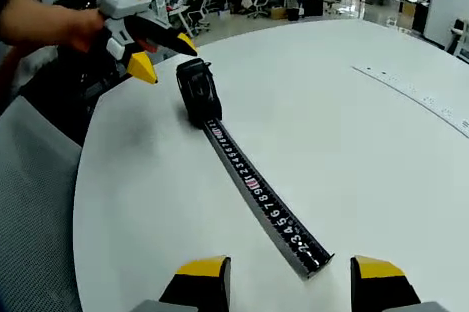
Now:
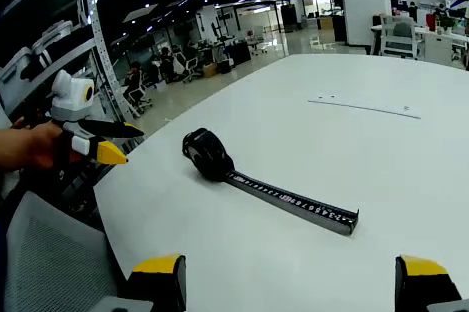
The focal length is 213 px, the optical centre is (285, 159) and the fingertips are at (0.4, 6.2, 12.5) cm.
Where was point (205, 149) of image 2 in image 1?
[188, 83]
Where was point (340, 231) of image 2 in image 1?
[298, 269]
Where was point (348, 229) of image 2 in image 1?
[307, 271]
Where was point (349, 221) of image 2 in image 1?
[314, 261]
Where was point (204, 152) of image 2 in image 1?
[187, 86]
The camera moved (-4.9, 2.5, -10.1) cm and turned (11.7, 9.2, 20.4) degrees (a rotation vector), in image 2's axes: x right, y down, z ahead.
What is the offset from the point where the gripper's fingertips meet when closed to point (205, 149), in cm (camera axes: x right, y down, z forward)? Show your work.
Same point in image 1: (188, 83)
Lens distortion: too large to triangulate
Estimated depth ≈ 33.8 cm
Right of the camera ≈ -13.4 cm
Down from the camera ≈ -1.6 cm
From the fingertips = (right, down, depth) - fingertips = (-13.4, -1.6, 33.8) - (0.4, 6.2, 12.5) = (-13.8, -7.8, 21.3) cm
Between the fingers? no
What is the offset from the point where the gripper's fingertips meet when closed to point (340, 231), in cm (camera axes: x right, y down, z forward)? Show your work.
Same point in image 1: (298, 269)
Lens distortion: large, but it has little effect on this depth
With the camera's turn undone = (298, 269) rotated by (-11.7, -9.2, -20.4) degrees = (314, 321)
Shift in y = 321 - 231 = 90 px
Pixels from centre = 321 - 159 = 162 px
Depth = (focal length * move down - pixels from centre * move ahead) / shift = (213 * 2.5 - 162 * (-10.1)) / 90 = (532.5 - (-1636.2)) / 90 = 2168.7 / 90 = 24.1 cm
Right of the camera ≈ 6.7 cm
Down from the camera ≈ 8.7 cm
From the fingertips = (right, down, depth) - fingertips = (6.7, 8.7, 24.1) - (0.4, 6.2, 12.5) = (6.3, 2.5, 11.6) cm
Between the fingers? no
